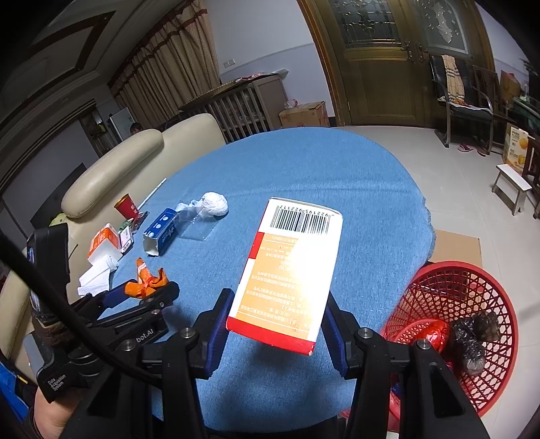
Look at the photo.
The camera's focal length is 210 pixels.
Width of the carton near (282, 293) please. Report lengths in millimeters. 41 mm
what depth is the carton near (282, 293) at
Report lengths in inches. 3.5 in
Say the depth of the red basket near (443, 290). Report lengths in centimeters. 22.6 cm
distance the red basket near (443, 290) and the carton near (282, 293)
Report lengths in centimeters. 29.3 cm
